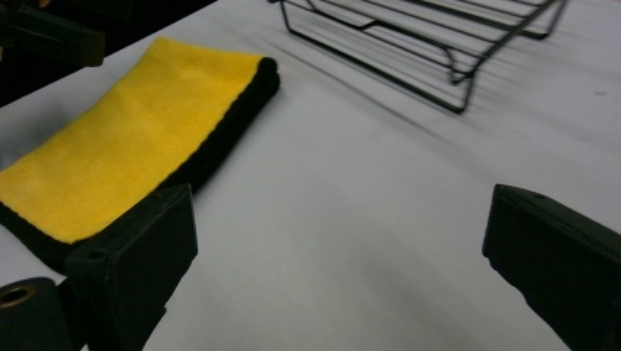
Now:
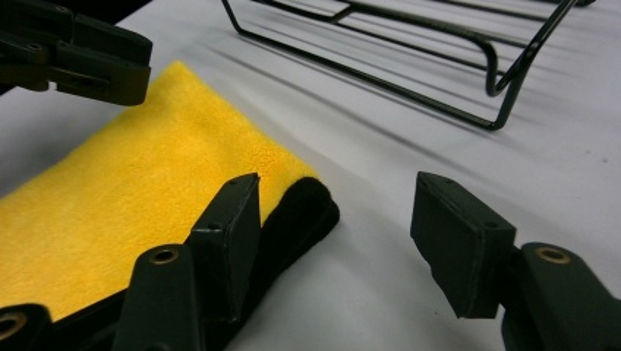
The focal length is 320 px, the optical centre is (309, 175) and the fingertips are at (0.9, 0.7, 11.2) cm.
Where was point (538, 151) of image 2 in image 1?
[485, 128]
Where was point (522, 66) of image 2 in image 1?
[474, 69]
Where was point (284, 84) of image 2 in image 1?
[319, 70]
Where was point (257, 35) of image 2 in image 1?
[302, 35]
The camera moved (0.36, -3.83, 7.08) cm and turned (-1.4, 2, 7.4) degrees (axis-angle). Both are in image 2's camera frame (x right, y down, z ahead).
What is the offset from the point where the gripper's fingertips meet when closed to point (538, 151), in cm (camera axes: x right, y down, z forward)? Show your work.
Same point in image 1: (485, 128)
Lens distortion: small
With the camera's turn undone = (485, 128) rotated by (1.4, -2, -7.4) degrees = (464, 100)
Parallax in x = 464 - 538 = -74 px
Pixels from centre = 464 - 309 = 155 px
Depth = (focal length * move right - pixels from centre * move ahead) / parallax = (320 * 0.36 - 155 * 7.08) / (-74) = (115.2 - 1097.4) / (-74) = -982.2 / (-74) = 13.3 cm
Right of the camera = (x - centre x) * depth / focal length = (538 - 309) * 13.3 / 320 = 9.5 cm
Down from the camera = (y - centre y) * depth / focal length = (151 - 175) * 13.3 / 320 = -1.0 cm
From the fingertips = (right, down, depth) - fingertips = (9.5, -1.0, 13.3) - (0.9, 0.7, 11.2) = (8.6, -1.7, 2.1) cm
Between the fingers? no
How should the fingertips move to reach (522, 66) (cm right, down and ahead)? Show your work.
Same point in image 1: (474, 69)
Lens distortion: small
With the camera's turn undone = (474, 69) rotated by (1.4, -2, -7.4) degrees = (446, 43)
Parallax in x = 446 - 522 = -76 px
Pixels from centre = 446 - 309 = 137 px
Depth = (focal length * move right - pixels from centre * move ahead) / parallax = (320 * 0.36 - 137 * 7.08) / (-76) = (115.2 - 969.96) / (-76) = -854.76 / (-76) = 11.2 cm
Right of the camera = (x - centre x) * depth / focal length = (522 - 309) * 11.2 / 320 = 7.5 cm
Down from the camera = (y - centre y) * depth / focal length = (66 - 175) * 11.2 / 320 = -3.8 cm
From the fingertips = (right, down, depth) - fingertips = (7.5, -3.8, 11.2) - (0.9, 0.7, 11.2) = (6.6, -4.5, 0.0) cm
Between the fingers? no
